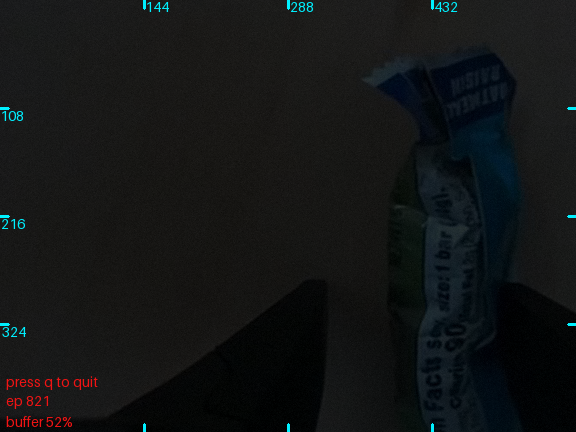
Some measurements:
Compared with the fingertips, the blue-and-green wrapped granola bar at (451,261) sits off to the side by 0.3 centimetres to the right.
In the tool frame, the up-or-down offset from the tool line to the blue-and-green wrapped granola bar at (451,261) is 1.9 centimetres up.
